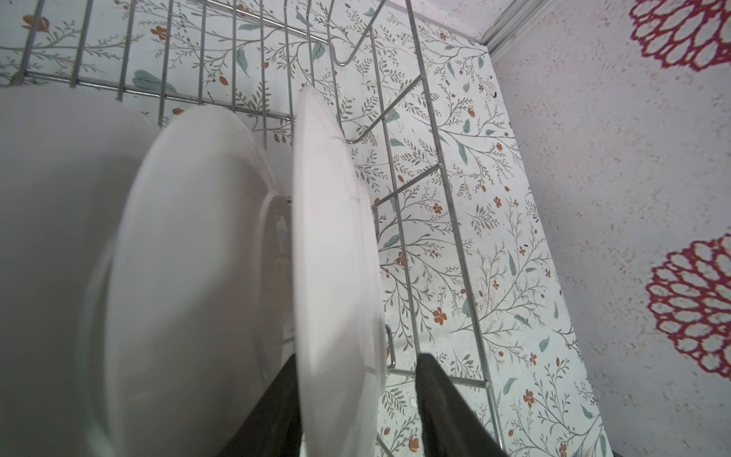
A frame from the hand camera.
Input: If you stretched a string from point (328, 29) straight to point (654, 171), how long would it be? Answer in meters.
Output: Roughly 0.491 meters.
Input: Please tell me the depth of point (612, 214) as seen from the camera. Answer in meters.
Output: It's roughly 0.402 meters from the lens.
Input: Now determine: point (557, 177) or point (409, 83), which is farther from the camera?
Output: Farther: point (557, 177)
Input: Along the viewing direction, how far away is point (328, 29)? Answer in meters.
Output: 0.338 meters or so.
